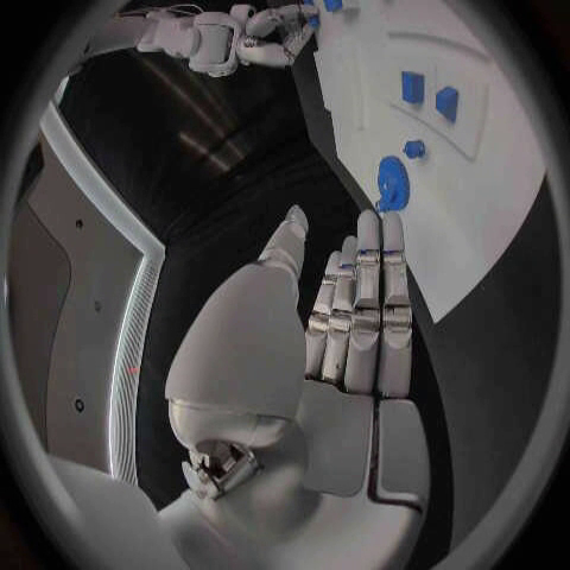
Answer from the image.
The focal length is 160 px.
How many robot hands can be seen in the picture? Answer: Two
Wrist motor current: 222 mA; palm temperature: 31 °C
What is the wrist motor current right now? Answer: The wrist motor current is 222 mA.
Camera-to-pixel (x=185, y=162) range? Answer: 883 mm.
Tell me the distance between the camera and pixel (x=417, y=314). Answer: 240 mm.
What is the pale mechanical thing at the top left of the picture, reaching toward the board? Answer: Another robot arm and hand
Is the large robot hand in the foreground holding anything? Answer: No, the hand in the foreground is open and empty.
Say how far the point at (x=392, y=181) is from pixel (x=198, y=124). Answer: 1127 mm.
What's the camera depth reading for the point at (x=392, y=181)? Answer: 159 mm.
